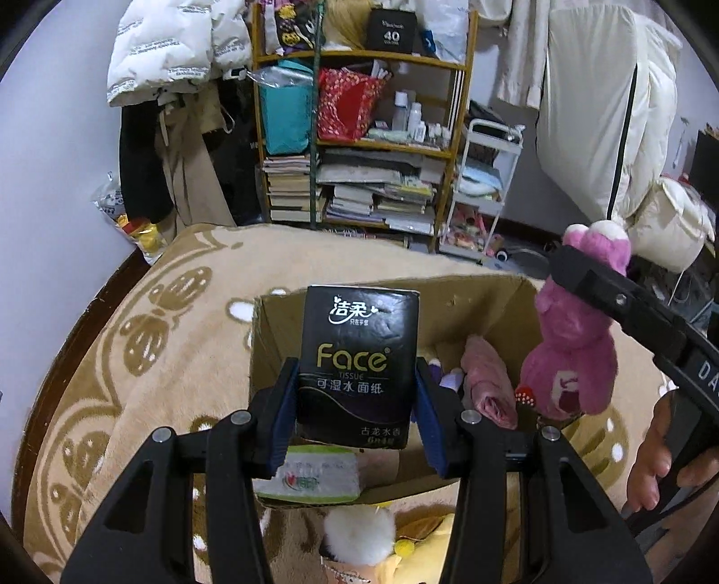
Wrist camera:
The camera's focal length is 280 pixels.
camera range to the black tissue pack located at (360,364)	102 millimetres.
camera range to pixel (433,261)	428 millimetres.
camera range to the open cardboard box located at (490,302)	251 millimetres.
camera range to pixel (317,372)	102 millimetres.
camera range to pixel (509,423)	164 millimetres.
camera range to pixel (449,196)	914 millimetres.
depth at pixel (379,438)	96 millimetres.
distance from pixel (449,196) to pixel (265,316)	894 millimetres.
